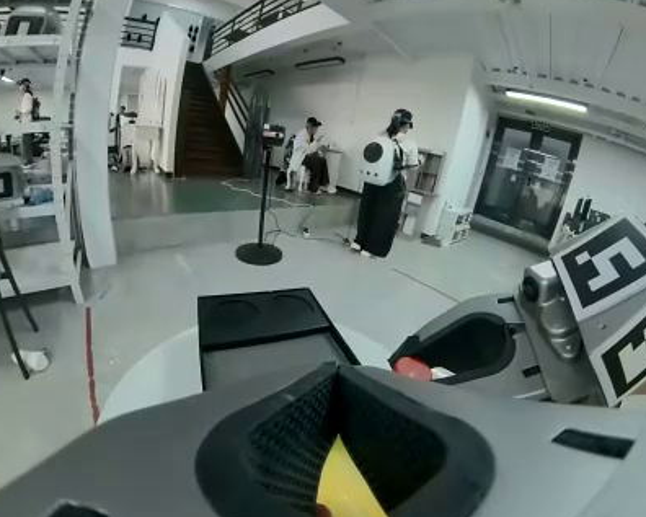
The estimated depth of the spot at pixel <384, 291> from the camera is 203.4 centimeters.
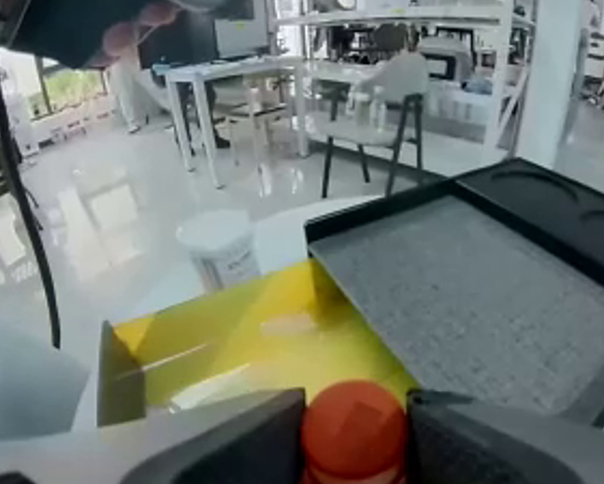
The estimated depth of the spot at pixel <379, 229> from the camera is 24.9 centimeters.
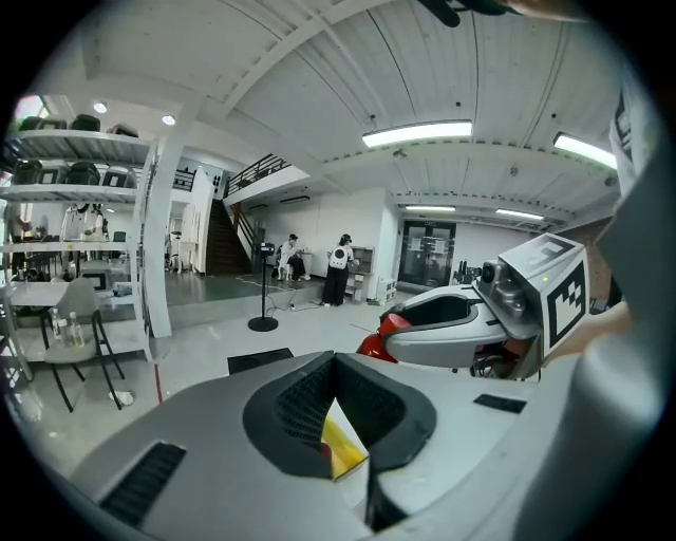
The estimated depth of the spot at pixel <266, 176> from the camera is 383.2 centimeters.
